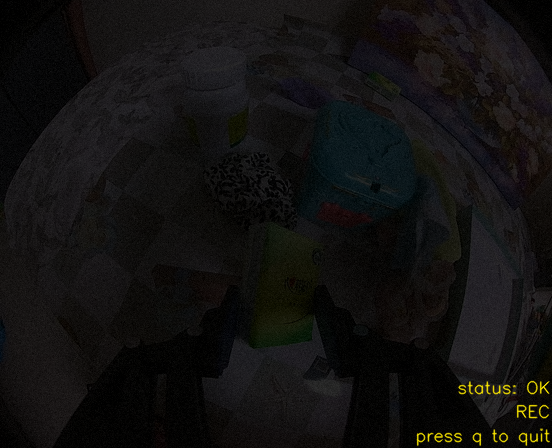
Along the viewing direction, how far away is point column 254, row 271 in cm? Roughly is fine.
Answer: 11 centimeters
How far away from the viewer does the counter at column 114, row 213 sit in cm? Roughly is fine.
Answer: 17 centimeters
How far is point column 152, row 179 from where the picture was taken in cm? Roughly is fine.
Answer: 19 centimeters
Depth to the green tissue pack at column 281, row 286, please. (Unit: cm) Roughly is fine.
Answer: 11 centimeters
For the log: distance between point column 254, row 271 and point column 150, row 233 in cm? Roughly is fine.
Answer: 12 centimeters
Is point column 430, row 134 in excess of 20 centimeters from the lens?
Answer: yes
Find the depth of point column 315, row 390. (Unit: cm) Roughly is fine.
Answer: 15 centimeters
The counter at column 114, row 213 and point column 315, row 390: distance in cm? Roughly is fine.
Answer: 26 centimeters
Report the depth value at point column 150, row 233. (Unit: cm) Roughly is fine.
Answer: 17 centimeters
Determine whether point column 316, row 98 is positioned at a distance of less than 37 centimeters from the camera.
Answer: yes
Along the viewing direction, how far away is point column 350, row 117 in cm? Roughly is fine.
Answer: 12 centimeters
